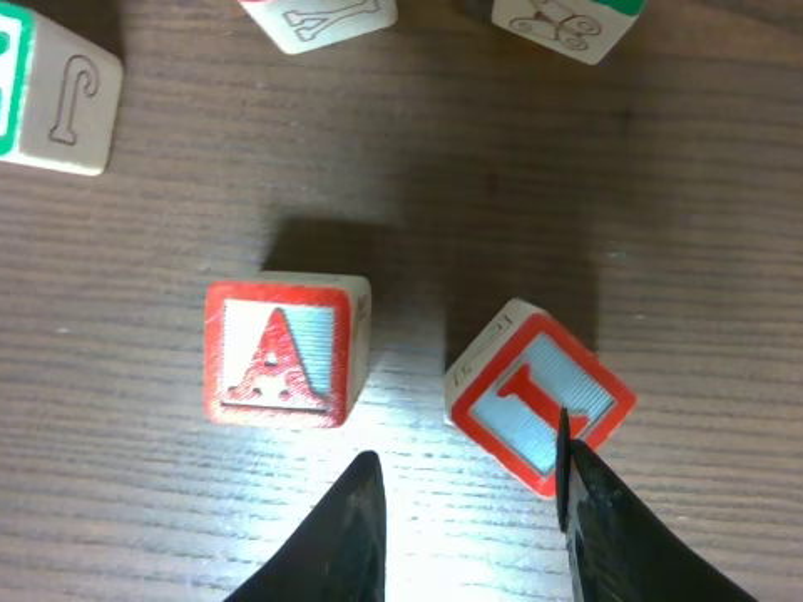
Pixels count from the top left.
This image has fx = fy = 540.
Prompt: Q: lateral offset of the block at [24, 82] from the end effector's fingertips.
Options: 8.6 cm left | 8.6 cm right
Response: 8.6 cm left

Prompt: The cube at [288, 320]: lateral and vertical shift needed to align the TCP?
Options: 3.5 cm left and 2.1 cm down | 3.5 cm right and 2.1 cm down | 3.5 cm right and 2.1 cm up | 3.5 cm left and 2.1 cm up
Response: 3.5 cm left and 2.1 cm up

Prompt: Can you tell how far the cube at [288, 320] is from the camera?
Options: 2.5 cm | 11.2 cm | 5.3 cm
Response: 11.2 cm

Prompt: Up or down, in the image from the gripper's camera, to point the fingers at the block at [24, 82]?
Options: up | down
Response: up

Prompt: What advance is still needed to bring the fingertips level with the block at [24, 82]?
Options: 4.1 cm | 7.8 cm
Response: 4.1 cm

